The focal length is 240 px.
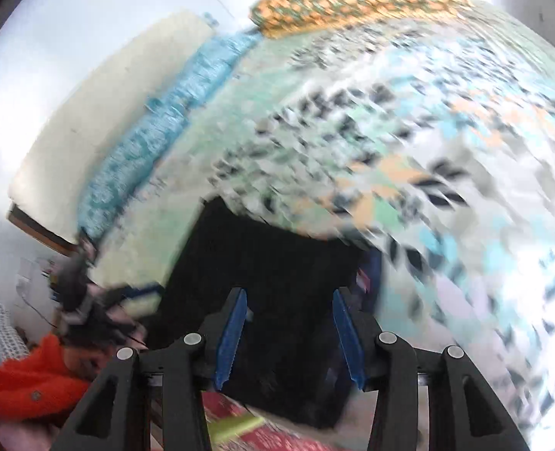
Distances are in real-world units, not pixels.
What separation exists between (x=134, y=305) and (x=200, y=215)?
0.872ft

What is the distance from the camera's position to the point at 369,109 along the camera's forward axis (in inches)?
14.80

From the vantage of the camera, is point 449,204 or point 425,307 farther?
point 449,204

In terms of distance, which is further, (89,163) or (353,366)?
(89,163)

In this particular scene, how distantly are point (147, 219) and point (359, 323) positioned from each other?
0.668 metres

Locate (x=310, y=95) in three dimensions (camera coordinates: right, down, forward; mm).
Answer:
(74, -308, 496)

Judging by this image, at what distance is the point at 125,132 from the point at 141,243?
731 mm

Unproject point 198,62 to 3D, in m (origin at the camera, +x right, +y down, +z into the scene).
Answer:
(-0.432, -0.879, 1.004)

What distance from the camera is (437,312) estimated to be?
0.178m

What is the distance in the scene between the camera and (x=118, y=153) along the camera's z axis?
2.666 ft

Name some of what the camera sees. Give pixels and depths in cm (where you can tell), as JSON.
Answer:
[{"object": "pants", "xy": [284, 295]}, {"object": "bedspread", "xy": [438, 161], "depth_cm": 26.1}]

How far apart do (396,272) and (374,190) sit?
0.117 metres

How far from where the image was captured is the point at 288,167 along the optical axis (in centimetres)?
41.0

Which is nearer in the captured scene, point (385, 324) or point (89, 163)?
point (385, 324)

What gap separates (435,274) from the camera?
0.200m

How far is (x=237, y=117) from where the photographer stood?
24.74 inches

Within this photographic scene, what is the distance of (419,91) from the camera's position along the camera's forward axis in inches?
13.07

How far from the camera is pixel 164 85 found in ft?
3.508
